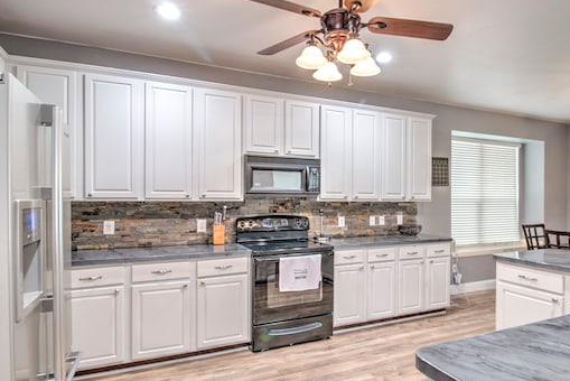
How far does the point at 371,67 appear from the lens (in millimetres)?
2266

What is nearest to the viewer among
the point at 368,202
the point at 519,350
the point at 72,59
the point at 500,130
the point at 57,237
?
the point at 519,350

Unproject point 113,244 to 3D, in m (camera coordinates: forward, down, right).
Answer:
(3.47, 0.49, -1.51)

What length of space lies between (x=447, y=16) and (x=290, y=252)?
7.33 feet

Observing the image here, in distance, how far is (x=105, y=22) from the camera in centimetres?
295

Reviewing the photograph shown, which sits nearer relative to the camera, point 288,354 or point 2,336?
point 2,336

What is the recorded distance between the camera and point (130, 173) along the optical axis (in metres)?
3.25

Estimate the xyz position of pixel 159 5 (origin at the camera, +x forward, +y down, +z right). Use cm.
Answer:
(264, -123, -82)

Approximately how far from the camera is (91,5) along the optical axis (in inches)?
106

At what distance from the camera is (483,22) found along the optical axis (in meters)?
2.69

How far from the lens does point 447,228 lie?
505 cm

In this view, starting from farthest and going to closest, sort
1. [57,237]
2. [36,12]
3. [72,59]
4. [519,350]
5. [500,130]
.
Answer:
[500,130]
[72,59]
[36,12]
[57,237]
[519,350]

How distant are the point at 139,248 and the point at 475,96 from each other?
4.24m

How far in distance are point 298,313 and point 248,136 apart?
1724mm

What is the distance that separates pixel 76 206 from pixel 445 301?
392 cm

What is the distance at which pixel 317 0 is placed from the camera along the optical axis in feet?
8.16

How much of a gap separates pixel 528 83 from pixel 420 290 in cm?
259

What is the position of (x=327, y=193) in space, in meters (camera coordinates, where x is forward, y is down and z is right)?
(4.00, 0.03, 0.46)

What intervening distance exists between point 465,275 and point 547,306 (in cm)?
296

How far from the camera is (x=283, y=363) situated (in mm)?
3055

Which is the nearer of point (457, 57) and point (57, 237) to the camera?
point (57, 237)

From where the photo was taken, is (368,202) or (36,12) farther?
(368,202)

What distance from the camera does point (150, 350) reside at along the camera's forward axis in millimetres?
3029
